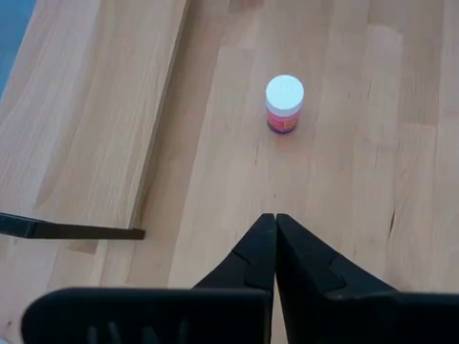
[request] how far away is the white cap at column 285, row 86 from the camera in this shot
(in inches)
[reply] 12.5 inches
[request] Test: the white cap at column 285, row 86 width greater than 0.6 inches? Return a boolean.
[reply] true
